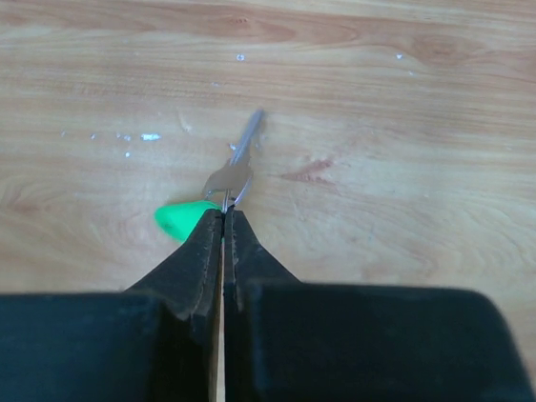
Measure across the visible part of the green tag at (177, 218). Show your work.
Physical span ≈ 2.2 cm
Opposite edges: (163, 232), (198, 200)
Apparent span = sqrt((198 - 163)^2 + (232 - 200)^2) = 47 px
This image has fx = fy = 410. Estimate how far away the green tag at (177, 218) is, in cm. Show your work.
Distance from the camera = focal length * physical span / apparent span = 410 * 2.2 / 47 = 19.2 cm
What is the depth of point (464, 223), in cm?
17.9
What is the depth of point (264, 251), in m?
0.10
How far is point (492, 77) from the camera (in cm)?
17.4
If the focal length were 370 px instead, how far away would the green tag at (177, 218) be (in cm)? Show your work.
Distance from the camera = focal length * physical span / apparent span = 370 * 2.2 / 47 = 17.3 cm
